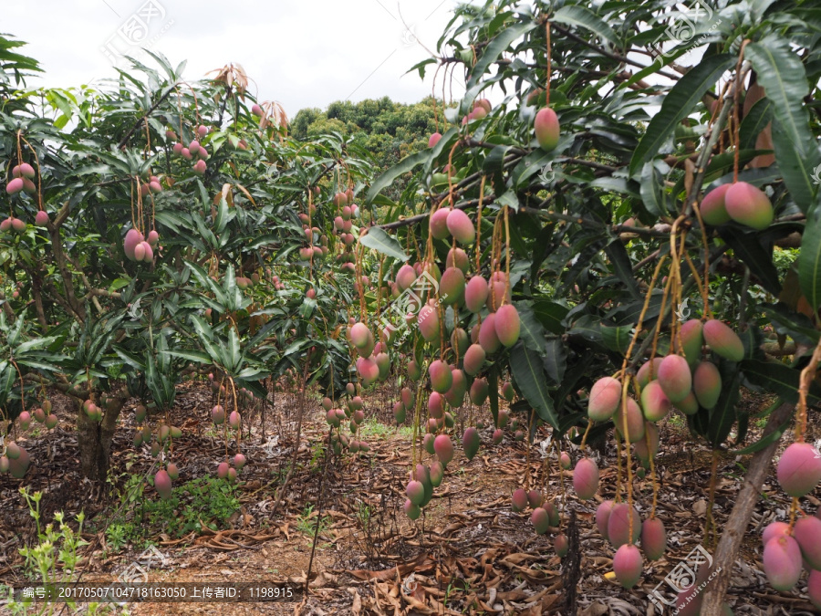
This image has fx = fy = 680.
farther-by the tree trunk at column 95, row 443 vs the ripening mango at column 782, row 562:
3.04 m
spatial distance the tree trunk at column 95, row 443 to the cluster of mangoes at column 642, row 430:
3.79 m
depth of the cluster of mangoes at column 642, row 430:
1.25 m
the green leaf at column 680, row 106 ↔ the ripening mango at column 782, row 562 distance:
0.83 m
